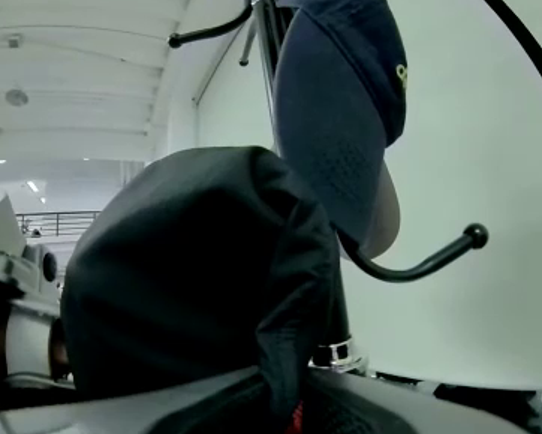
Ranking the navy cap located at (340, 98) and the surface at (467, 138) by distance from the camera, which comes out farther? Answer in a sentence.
Out of the navy cap located at (340, 98) and the surface at (467, 138), the one further from the camera is the surface at (467, 138).
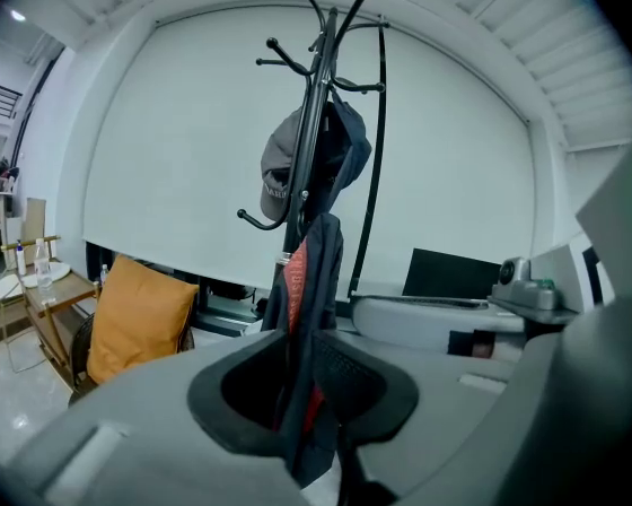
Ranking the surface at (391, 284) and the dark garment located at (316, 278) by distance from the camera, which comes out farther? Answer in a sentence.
Out of the surface at (391, 284) and the dark garment located at (316, 278), the one further from the camera is the surface at (391, 284).
